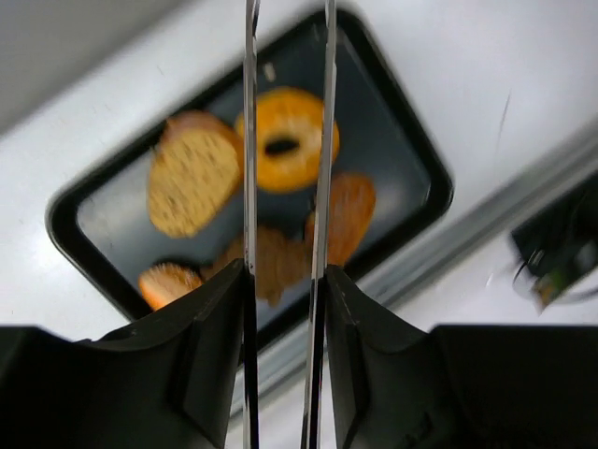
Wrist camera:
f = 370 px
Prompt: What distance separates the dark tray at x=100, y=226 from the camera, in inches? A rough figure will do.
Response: 13 inches.

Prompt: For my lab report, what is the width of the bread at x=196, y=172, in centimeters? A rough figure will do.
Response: 7 centimeters.

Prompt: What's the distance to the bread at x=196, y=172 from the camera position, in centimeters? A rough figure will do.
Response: 30 centimeters.

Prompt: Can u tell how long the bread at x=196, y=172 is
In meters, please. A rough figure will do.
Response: 0.11 meters.

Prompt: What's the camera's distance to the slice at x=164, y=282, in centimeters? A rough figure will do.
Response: 32 centimeters.

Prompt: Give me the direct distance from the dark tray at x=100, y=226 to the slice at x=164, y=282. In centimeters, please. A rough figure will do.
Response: 9 centimeters.

